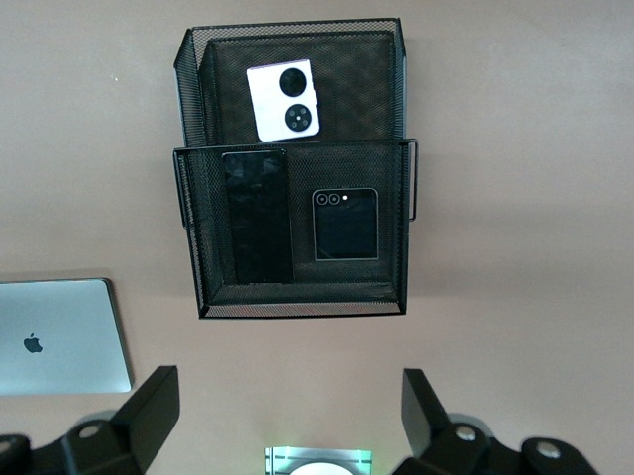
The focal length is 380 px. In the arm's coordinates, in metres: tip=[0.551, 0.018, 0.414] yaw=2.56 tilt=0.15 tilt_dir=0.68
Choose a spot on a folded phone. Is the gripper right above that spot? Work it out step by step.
Folded phone: at (346, 224)
Where the gripper would land: (318, 228)
Offset right in the picture ≈ 0.032 m
Offset up in the picture ≈ 0.006 m
Picture right, in the arm's axes = (cos(yaw), sin(yaw)) = (cos(2.56), sin(2.56)) = (-0.836, 0.549)
Picture up, in the arm's axes = (-sin(yaw), cos(yaw)) = (-0.549, -0.836)
Move = offset right × picture right + offset up × picture up = 0.032 × (-0.836, 0.549) + 0.006 × (-0.549, -0.836) = (-0.030, 0.013) m
Target = tip + move = (0.551, 0.018) + (-0.030, 0.013) = (0.521, 0.031) m
Length of the move = √((-0.030)² + 0.013²) = 0.033 m
Lined up (within 0.02 m)? 0.033 ≥ 0.02, so no
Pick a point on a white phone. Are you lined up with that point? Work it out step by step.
White phone: at (284, 99)
Where the gripper would land: (318, 228)
Offset right in the picture ≈ -0.043 m
Offset up in the picture ≈ 0.148 m
Picture right, in the arm's axes = (cos(yaw), sin(yaw)) = (cos(2.56), sin(2.56)) = (-0.836, 0.549)
Picture up, in the arm's axes = (-sin(yaw), cos(yaw)) = (-0.549, -0.836)
Move = offset right × picture right + offset up × picture up = -0.043 × (-0.836, 0.549) + 0.148 × (-0.549, -0.836) = (-0.045, -0.147) m
Target = tip + move = (0.551, 0.018) + (-0.045, -0.147) = (0.506, -0.129) m
Length of the move = √((-0.045)² + (-0.147)²) = 0.154 m
Lined up (within 0.02 m)? 0.154 ≥ 0.02, so no
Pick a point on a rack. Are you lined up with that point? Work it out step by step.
Rack: at (298, 310)
Where the gripper would land: (318, 228)
Offset right in the picture ≈ -0.025 m
Offset up in the picture ≈ -0.101 m
Picture right, in the arm's axes = (cos(yaw), sin(yaw)) = (cos(2.56), sin(2.56)) = (-0.836, 0.549)
Picture up, in the arm's axes = (-sin(yaw), cos(yaw)) = (-0.549, -0.836)
Move = offset right × picture right + offset up × picture up = -0.025 × (-0.836, 0.549) + (-0.101) × (-0.549, -0.836) = (0.076, 0.071) m
Target = tip + move = (0.551, 0.018) + (0.076, 0.071) = (0.627, 0.089) m
Length of the move = √(0.076² + 0.071²) = 0.104 m
Lined up (within 0.02 m)? 0.104 ≥ 0.02, so no
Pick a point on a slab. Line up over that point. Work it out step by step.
Slab: at (256, 217)
Where the gripper would land: (318, 228)
Offset right in the picture ≈ -0.071 m
Offset up in the picture ≈ 0.013 m
Picture right, in the arm's axes = (cos(yaw), sin(yaw)) = (cos(2.56), sin(2.56)) = (-0.836, 0.549)
Picture up, in the arm's axes = (-sin(yaw), cos(yaw)) = (-0.549, -0.836)
Move = offset right × picture right + offset up × picture up = -0.071 × (-0.836, 0.549) + 0.013 × (-0.549, -0.836) = (0.052, -0.050) m
Target = tip + move = (0.551, 0.018) + (0.052, -0.050) = (0.603, -0.032) m
Length of the move = √(0.052² + (-0.050)²) = 0.072 m
Lined up already (within 0.02 m)? 0.072 ≥ 0.02, so no
